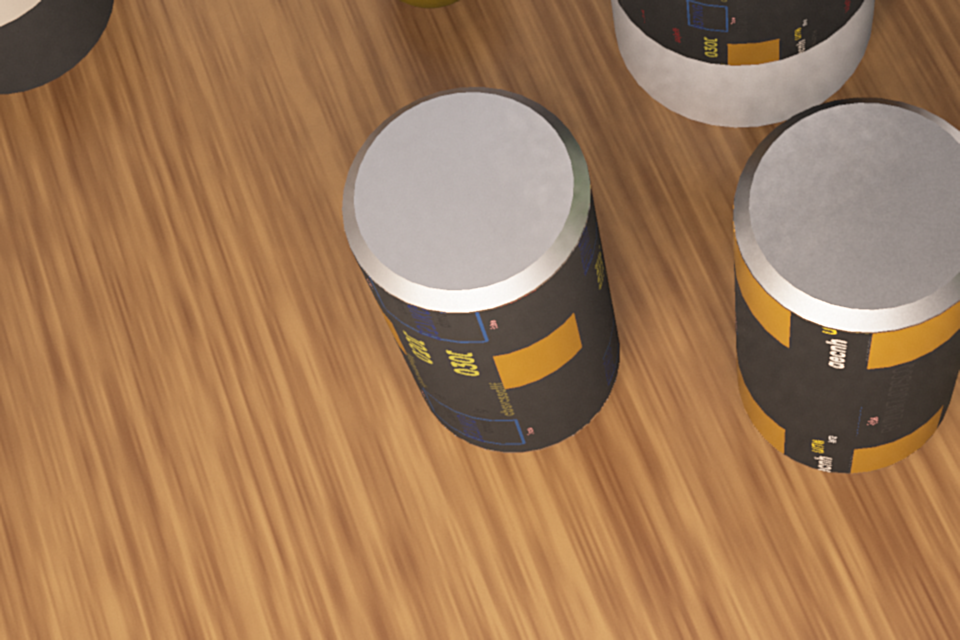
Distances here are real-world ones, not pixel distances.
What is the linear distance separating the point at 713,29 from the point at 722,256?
7.7 cm

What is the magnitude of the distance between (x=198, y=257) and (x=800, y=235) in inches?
9.39

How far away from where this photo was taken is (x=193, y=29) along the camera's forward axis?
0.646m

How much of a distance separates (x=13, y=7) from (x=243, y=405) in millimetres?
157

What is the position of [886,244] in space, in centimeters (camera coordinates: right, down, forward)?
(10.1, -1.9, 44.4)

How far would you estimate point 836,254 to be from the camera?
44.5cm

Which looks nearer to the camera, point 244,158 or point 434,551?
point 434,551

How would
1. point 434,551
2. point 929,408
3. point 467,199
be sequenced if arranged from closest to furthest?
point 467,199
point 929,408
point 434,551

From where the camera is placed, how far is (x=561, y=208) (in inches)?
18.13

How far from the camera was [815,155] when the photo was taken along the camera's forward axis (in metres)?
0.456

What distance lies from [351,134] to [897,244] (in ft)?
0.769

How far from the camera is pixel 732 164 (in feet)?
1.950

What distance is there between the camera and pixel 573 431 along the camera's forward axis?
55.8 cm

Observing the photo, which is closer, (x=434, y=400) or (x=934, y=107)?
(x=434, y=400)

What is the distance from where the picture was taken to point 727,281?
1.898ft

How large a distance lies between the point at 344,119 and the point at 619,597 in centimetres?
19.5

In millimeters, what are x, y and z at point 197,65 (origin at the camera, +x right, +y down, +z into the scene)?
(-101, -91, 639)

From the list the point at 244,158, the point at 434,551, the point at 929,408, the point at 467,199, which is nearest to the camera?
the point at 467,199

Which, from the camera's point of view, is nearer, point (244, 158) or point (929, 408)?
point (929, 408)

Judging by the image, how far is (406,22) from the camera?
634 millimetres

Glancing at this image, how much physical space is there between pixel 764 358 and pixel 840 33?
131mm

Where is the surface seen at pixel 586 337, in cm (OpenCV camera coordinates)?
(3.0, 0.5, 50.9)

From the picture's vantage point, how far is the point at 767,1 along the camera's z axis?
1.737ft
